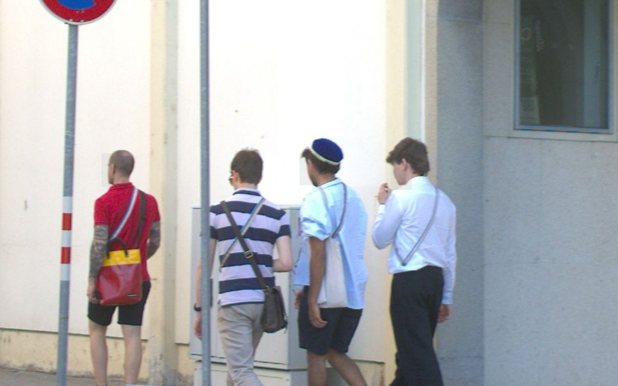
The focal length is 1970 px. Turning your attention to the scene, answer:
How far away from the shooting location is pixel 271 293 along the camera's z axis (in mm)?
11262

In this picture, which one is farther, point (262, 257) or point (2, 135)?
point (2, 135)

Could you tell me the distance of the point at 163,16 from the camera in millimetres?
15175

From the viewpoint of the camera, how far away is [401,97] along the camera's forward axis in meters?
12.9

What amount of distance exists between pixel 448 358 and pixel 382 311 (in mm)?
532

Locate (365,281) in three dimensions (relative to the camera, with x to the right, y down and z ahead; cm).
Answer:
(33, 51, 1143)

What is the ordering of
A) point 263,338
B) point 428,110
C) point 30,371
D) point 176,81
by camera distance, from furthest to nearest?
point 30,371 → point 176,81 → point 428,110 → point 263,338

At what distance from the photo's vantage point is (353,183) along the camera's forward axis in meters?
11.5

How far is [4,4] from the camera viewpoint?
672 inches

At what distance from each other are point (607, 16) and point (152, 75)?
355cm

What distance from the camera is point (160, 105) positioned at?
1531 cm

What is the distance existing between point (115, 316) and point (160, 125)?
83.1 inches

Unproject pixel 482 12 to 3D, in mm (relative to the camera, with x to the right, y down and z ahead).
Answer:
(1118, -1156, 12672)

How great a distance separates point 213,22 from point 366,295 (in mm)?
3906

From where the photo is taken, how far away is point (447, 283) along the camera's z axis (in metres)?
11.8

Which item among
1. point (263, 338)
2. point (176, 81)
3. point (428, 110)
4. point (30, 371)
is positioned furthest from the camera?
point (30, 371)

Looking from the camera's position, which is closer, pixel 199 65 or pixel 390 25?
pixel 390 25

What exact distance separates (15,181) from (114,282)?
150 inches

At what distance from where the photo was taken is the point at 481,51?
12.7m

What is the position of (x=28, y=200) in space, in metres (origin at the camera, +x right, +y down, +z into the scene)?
(-2.41, 0.06, 16.92)

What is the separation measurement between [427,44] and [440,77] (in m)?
0.23

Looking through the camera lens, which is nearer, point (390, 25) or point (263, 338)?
point (263, 338)

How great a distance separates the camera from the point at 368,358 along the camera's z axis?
11640 millimetres
